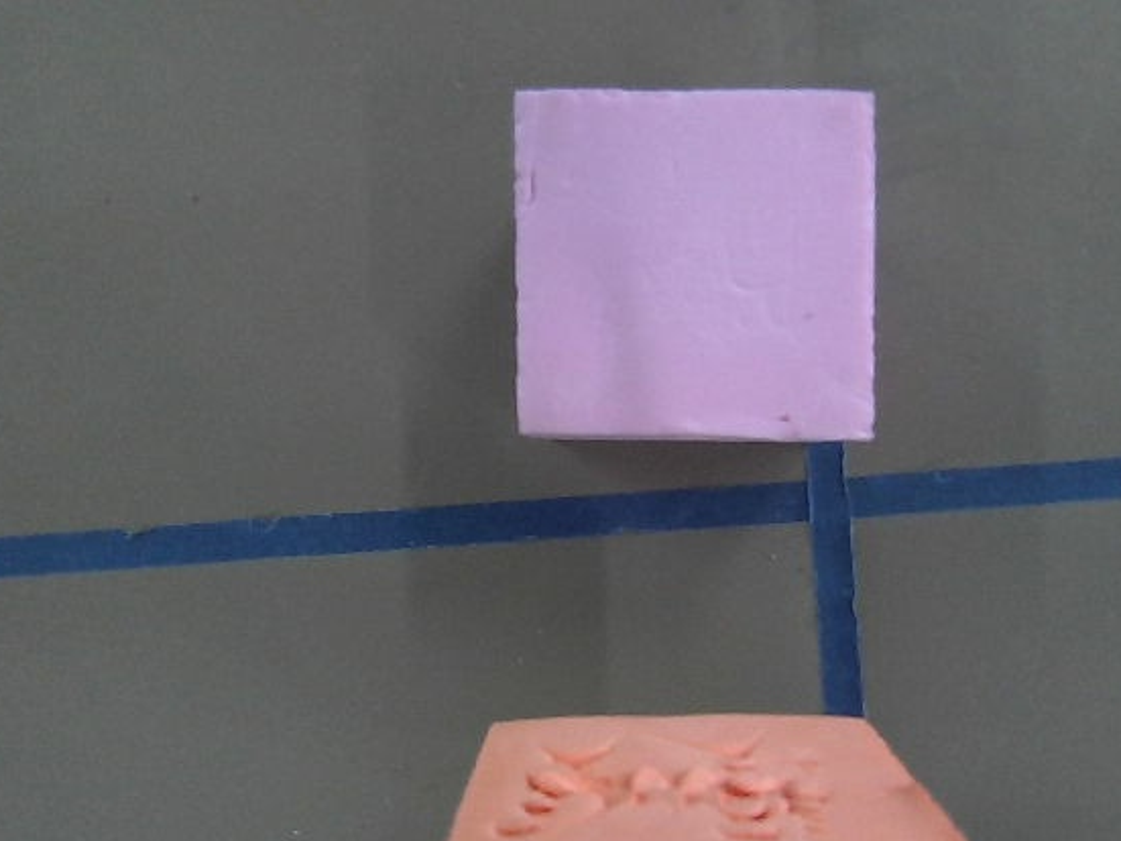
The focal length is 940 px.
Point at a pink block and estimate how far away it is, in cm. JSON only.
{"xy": [696, 227], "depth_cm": 16.3}
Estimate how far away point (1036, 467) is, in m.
0.224
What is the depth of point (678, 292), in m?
0.164
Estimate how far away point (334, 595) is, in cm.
22.6
